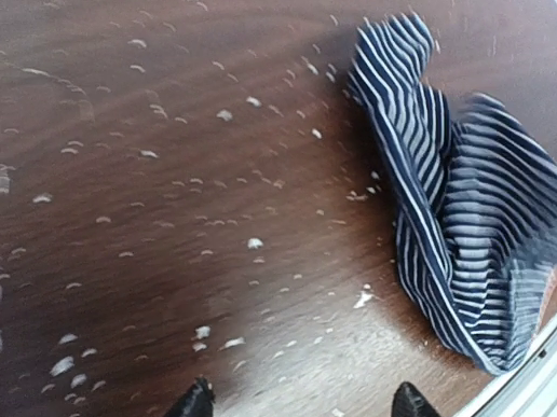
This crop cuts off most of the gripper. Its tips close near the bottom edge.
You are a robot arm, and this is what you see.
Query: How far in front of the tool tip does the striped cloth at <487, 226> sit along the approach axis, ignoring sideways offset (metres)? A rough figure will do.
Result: Moving straight along its axis, the tool tip reaches the level of the striped cloth at <487, 226> after 0.10 metres.
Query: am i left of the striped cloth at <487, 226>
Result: Yes
